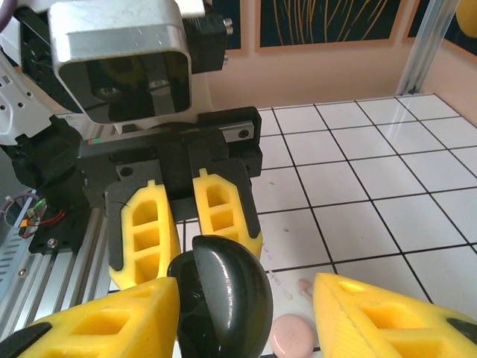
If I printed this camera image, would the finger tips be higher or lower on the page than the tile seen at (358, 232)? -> The finger tips are lower in the camera image.
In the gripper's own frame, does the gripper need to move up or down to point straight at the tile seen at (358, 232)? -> Move down.
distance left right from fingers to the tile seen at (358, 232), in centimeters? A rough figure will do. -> From here, 17 cm right.
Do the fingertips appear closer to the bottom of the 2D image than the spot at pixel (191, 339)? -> No.
